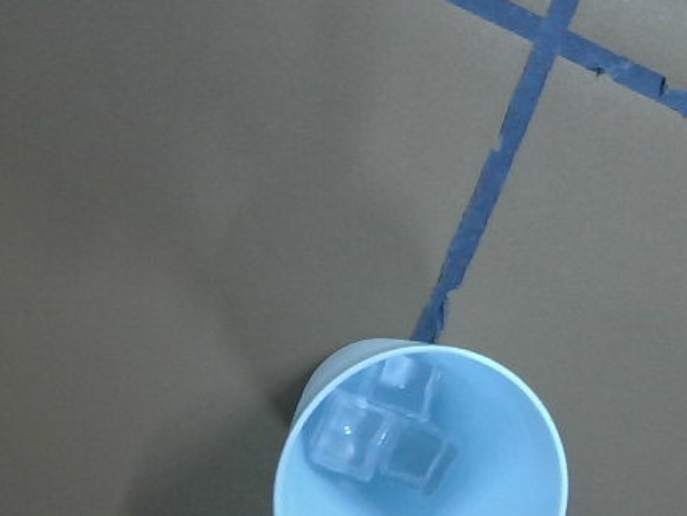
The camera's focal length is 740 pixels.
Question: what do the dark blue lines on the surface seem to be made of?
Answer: they look like strips of tape with some torn edges.

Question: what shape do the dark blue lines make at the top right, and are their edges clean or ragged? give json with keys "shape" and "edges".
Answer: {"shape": "cross", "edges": "ragged"}

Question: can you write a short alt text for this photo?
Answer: a light blue cup holding a few clear cubes sits on a grey-brown surface marked with blue tape.

Question: Estimate how far the point at <478, 132> lies from the cup located at <494, 515> in the physical scene. Measure in inches.
Answer: 5.2

